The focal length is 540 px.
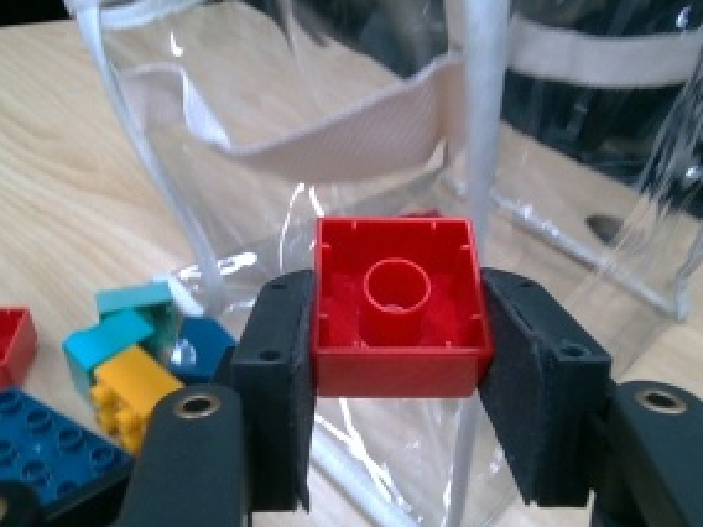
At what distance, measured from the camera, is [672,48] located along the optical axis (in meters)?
0.27

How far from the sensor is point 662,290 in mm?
349

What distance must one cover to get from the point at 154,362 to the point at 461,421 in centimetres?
12.3

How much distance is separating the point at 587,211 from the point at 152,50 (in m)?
0.34

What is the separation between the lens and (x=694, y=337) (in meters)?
0.33

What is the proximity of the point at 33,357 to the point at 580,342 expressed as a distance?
24.6cm

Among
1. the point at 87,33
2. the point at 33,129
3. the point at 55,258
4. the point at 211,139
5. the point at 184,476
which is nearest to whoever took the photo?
the point at 184,476

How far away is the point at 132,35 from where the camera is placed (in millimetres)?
218

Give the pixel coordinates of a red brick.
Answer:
(399,308)

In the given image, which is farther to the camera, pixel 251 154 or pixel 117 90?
pixel 117 90

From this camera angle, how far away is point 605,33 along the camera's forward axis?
0.911 ft

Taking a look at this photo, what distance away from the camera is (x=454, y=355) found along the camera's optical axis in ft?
0.29

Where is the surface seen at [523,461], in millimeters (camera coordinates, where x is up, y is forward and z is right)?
(-29, 78, 25)

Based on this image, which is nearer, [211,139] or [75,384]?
[211,139]

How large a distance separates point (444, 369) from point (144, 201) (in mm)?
298

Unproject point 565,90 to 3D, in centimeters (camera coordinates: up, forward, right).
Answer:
(9.9, 31.0, 12.3)

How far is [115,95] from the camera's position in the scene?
0.706ft

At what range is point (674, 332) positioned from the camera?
32.7 centimetres
